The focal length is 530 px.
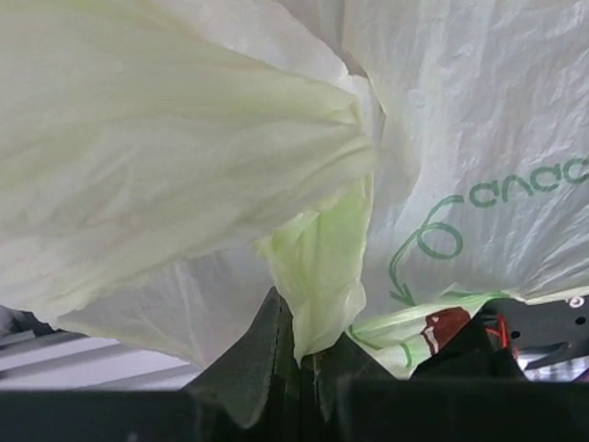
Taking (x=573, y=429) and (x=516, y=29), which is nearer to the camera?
(x=573, y=429)

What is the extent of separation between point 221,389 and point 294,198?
6.5 cm

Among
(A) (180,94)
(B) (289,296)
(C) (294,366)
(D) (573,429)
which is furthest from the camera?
(A) (180,94)

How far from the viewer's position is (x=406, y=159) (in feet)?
0.55

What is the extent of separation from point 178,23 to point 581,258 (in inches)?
5.68

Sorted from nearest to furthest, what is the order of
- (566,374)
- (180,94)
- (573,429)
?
(573,429), (180,94), (566,374)

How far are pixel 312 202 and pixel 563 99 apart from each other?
85 millimetres

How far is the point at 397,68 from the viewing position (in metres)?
0.17

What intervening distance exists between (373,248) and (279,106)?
5.6 cm

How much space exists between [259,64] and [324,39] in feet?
0.13

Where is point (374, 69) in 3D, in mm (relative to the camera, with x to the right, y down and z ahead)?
(25, -47, 167)

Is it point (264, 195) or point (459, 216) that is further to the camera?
point (459, 216)

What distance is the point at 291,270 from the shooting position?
0.13 meters

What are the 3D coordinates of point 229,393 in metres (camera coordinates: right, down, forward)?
(-0.009, 0.025, 0.077)

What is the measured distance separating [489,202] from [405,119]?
3.7 cm

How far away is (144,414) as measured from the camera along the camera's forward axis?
1.28 inches

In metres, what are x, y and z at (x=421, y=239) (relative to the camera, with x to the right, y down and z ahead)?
(0.041, 0.006, 0.170)

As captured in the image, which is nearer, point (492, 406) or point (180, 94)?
point (492, 406)

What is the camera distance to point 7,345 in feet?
1.28

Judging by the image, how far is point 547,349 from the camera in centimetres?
34.0

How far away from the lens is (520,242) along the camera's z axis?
16.6 centimetres

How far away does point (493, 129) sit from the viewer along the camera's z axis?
16.3cm

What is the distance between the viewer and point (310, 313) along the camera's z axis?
0.12 meters
